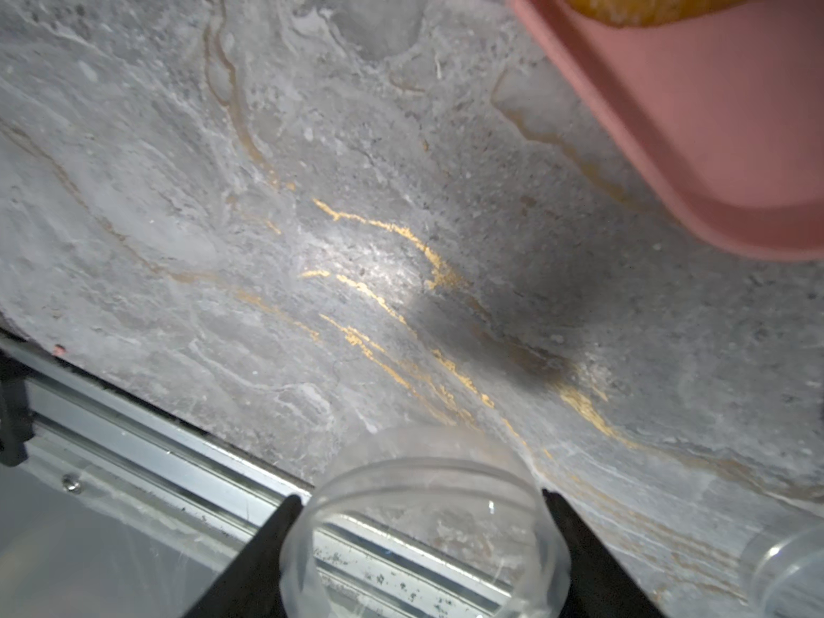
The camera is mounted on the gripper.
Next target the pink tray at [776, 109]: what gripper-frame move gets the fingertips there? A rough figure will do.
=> Right 8cm, up 9cm, forward 3cm
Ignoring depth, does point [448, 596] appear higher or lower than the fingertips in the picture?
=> Lower
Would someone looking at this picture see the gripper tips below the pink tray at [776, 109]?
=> Yes
